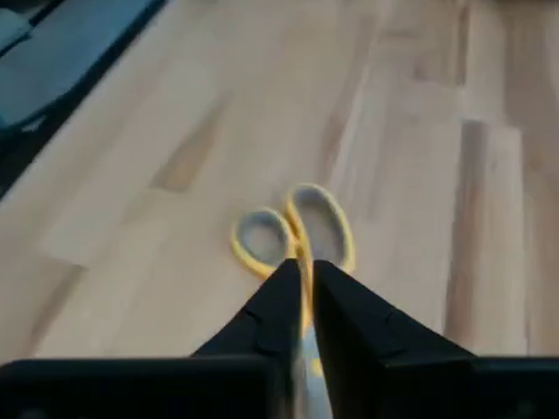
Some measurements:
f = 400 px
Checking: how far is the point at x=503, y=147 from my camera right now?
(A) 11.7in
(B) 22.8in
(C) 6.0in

A

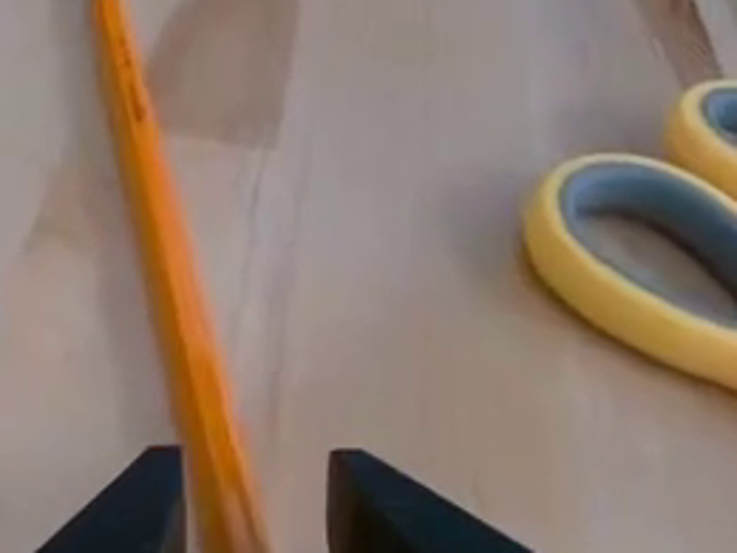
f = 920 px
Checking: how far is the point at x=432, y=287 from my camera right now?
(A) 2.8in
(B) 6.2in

B

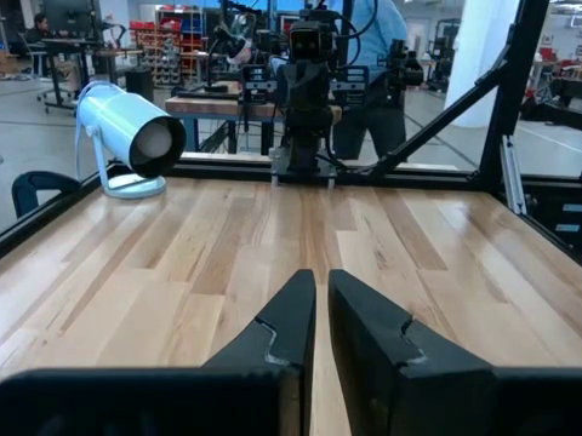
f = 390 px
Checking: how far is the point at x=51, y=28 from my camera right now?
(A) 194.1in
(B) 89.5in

A

